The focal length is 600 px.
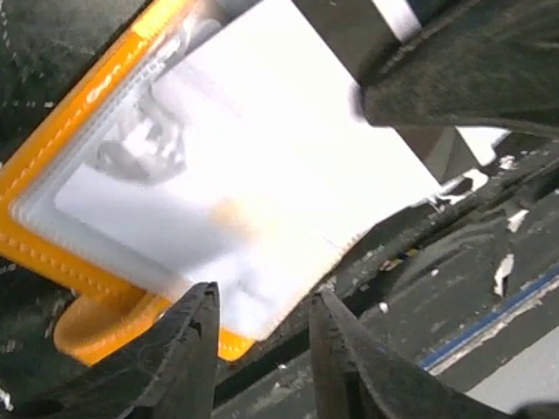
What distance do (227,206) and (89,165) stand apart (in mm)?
37

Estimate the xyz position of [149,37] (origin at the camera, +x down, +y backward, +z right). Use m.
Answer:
(-0.036, -0.126, -0.028)

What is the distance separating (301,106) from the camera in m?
0.14

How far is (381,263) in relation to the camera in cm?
22.7

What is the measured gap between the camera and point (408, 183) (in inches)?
6.73

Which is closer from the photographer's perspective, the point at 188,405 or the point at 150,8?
the point at 188,405

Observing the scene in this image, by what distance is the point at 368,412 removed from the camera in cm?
7.2

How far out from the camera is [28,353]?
0.16 meters

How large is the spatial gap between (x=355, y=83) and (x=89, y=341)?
0.09 meters

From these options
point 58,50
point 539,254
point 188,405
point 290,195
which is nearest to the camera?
point 188,405

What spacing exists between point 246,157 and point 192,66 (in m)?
0.03

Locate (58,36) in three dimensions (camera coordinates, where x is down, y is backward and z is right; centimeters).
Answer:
(-3.5, -11.9, -4.4)

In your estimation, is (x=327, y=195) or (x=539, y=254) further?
(x=539, y=254)

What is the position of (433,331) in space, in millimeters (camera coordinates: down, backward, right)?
(58, -281, 73)

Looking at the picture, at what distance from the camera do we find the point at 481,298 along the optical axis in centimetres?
28.8

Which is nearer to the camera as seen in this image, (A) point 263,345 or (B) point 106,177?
(B) point 106,177

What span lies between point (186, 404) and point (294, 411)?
17.5 cm

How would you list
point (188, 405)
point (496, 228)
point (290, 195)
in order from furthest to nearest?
point (496, 228), point (290, 195), point (188, 405)

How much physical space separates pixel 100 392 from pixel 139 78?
7.1 cm

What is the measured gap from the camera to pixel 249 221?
0.16m

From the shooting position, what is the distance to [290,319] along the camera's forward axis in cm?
22.1

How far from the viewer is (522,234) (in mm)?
275
